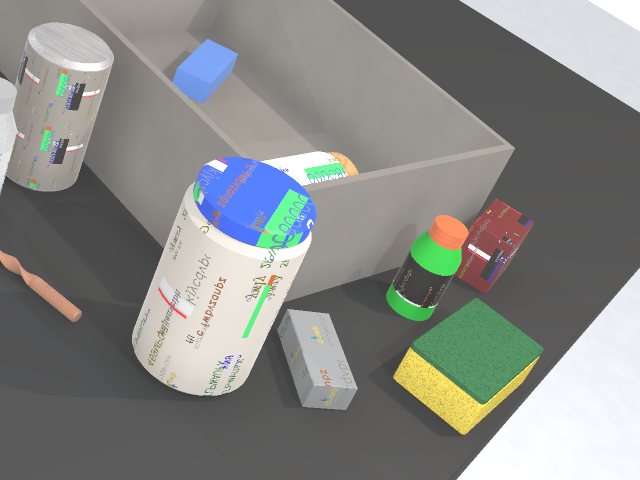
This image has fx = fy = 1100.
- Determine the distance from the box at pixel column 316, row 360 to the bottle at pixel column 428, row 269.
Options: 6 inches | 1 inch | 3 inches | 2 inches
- 6 inches
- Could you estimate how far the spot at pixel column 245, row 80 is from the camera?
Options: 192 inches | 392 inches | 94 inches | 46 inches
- 46 inches
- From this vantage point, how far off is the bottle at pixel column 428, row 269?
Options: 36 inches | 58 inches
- 36 inches
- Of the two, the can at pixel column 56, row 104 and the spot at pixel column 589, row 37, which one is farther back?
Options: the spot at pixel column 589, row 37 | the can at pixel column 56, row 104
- the spot at pixel column 589, row 37
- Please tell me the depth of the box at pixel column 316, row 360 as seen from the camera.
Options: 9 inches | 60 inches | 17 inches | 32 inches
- 32 inches
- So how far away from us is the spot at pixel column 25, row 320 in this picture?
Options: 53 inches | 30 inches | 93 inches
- 30 inches
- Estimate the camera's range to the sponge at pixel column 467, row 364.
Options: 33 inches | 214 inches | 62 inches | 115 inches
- 33 inches
